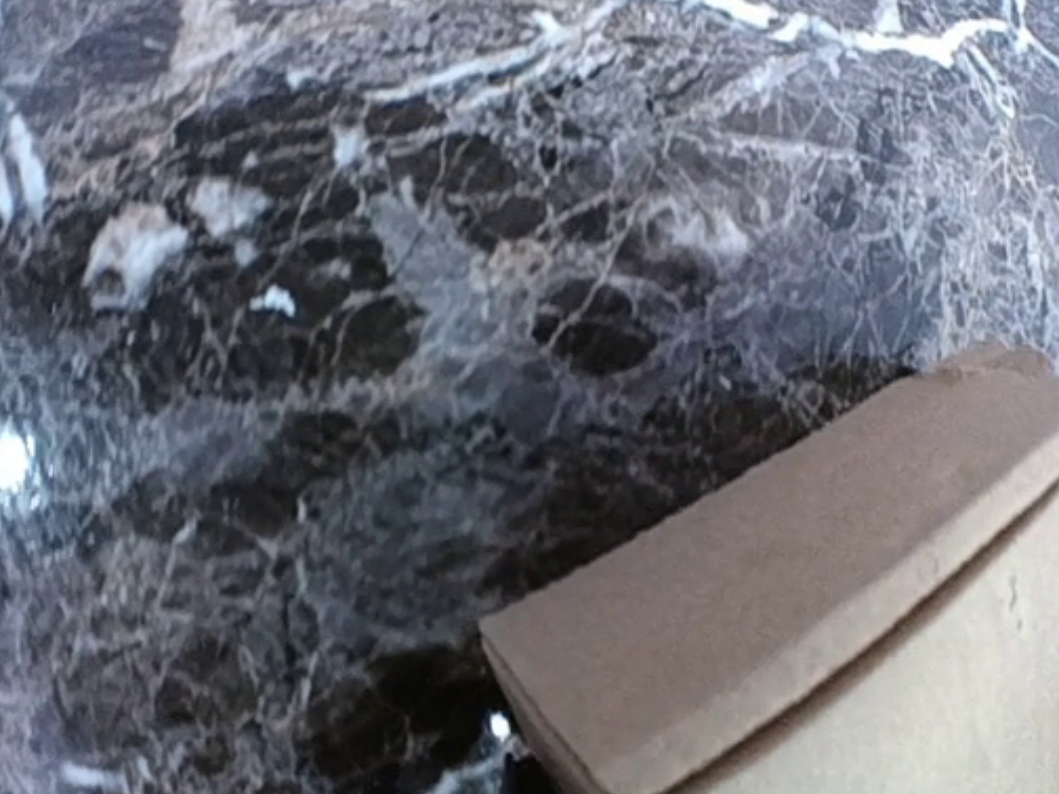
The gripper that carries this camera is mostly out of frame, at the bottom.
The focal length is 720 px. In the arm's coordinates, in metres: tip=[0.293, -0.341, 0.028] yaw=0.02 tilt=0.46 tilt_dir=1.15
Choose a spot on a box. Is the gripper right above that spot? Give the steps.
Box: at (835, 690)
Where the gripper would land: (441, 748)
Gap right in the image ≈ 0.029 m
Gap up in the image ≈ 0.027 m
Image right, in the arm's axes = (cos(yaw), sin(yaw)) = (cos(0.02), sin(0.02)) = (1.000, 0.020)
Image up, in the arm's axes = (-sin(yaw), cos(yaw)) = (-0.020, 1.000)
Move = gap right × image right + gap up × image up = 0.029 × (1.000, 0.020) + 0.027 × (-0.020, 1.000) = (0.028, 0.028) m
New position = tip + move = (0.293, -0.341) + (0.028, 0.028) = (0.321, -0.313) m
Length of the move = √(0.028² + 0.028²) = 0.040 m
Lined up (within 0.02 m)? 0.040 ≥ 0.02, so no
